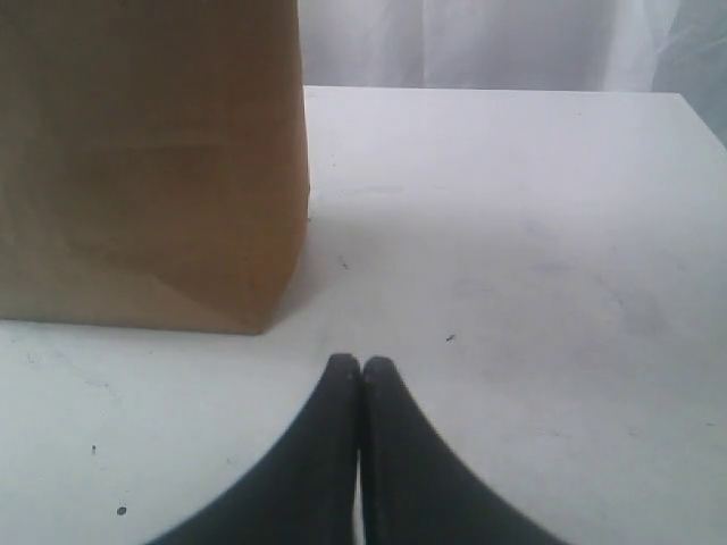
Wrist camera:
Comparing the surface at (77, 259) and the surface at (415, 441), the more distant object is the surface at (77, 259).
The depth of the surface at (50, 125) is 27 cm.
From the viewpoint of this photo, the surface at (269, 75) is 29 cm away.
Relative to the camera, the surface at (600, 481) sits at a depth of 27 cm.
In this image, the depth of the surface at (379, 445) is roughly 8 cm.
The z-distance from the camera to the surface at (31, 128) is 27 cm.
